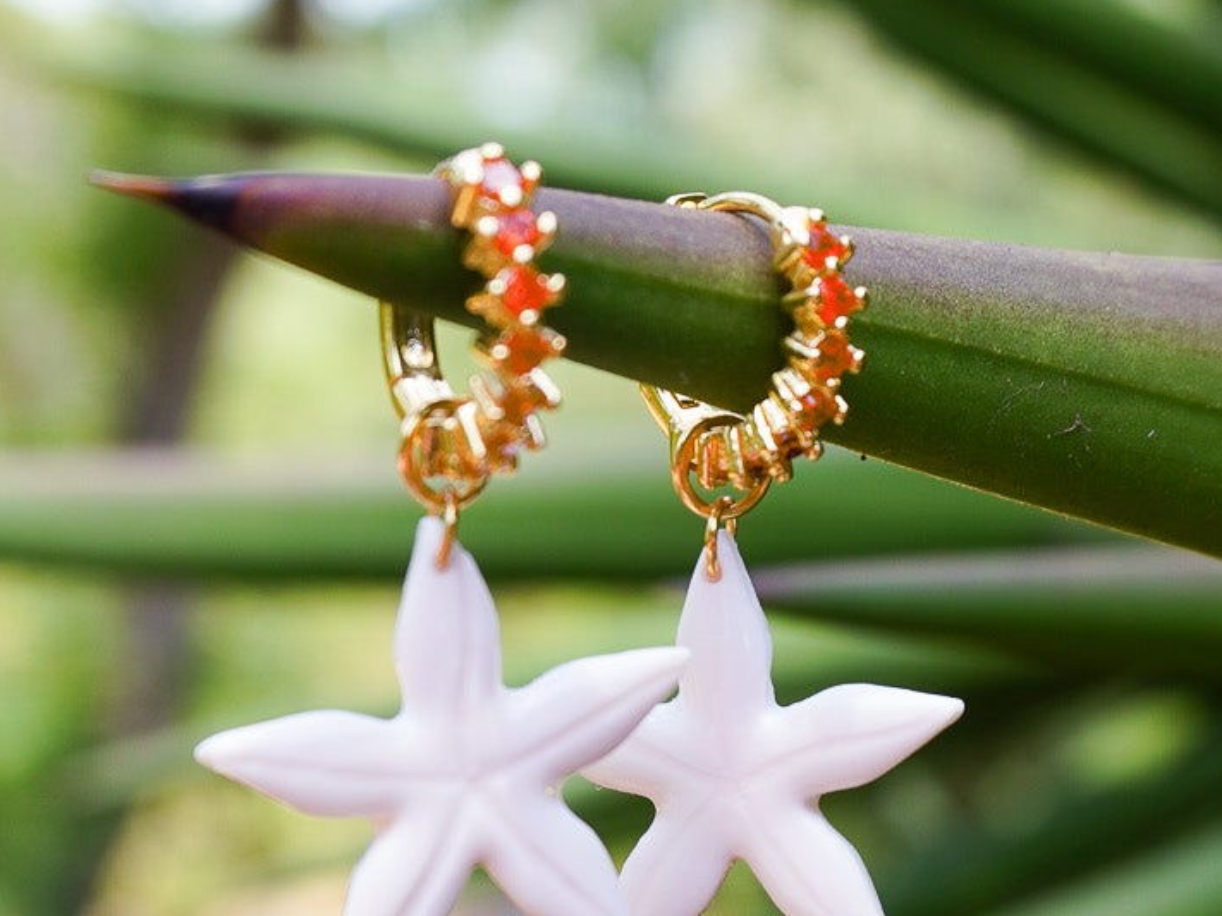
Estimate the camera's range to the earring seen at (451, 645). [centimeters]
It's 16.3 centimeters away.
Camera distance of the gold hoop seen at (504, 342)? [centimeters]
Looks like 14.6 centimeters.
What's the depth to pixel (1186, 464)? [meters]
It's roughly 0.141 meters from the lens.
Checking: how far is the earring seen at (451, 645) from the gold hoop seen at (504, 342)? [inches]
0.8 inches or so.
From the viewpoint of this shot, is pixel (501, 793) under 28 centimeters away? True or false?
true
